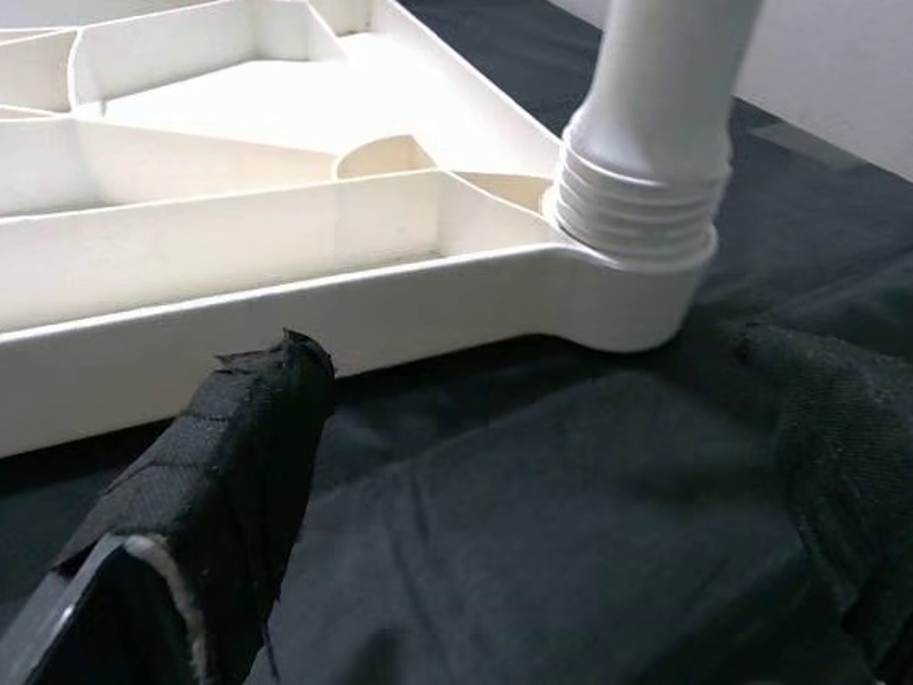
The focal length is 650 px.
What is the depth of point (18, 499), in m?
0.157
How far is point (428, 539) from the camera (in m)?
0.164
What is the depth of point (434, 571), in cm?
15.8
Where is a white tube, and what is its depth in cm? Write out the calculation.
Pixel: (643, 174)
Edges: (598, 63), (732, 94)
Apparent size = sqrt((732 - 598)^2 + (94 - 63)^2) = 138 px
Physical size: about 3.9 cm
Distance from the camera = focal length * physical size / apparent size = 650 * 3.9 / 138 = 18.4 cm
